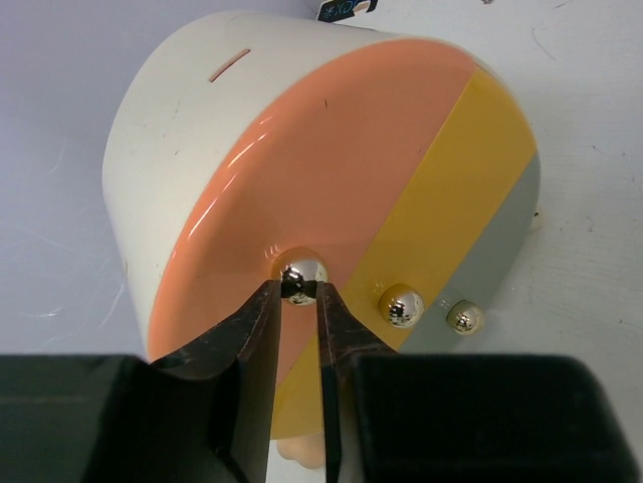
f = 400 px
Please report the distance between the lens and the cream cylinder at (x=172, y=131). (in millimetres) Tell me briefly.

It's about 173 mm away.

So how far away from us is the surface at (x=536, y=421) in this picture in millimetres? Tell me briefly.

Roughly 30 mm from the viewpoint.

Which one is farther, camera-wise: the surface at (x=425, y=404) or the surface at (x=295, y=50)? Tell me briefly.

The surface at (x=295, y=50) is the more distant one.

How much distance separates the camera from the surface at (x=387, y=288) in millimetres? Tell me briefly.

About 201 mm.

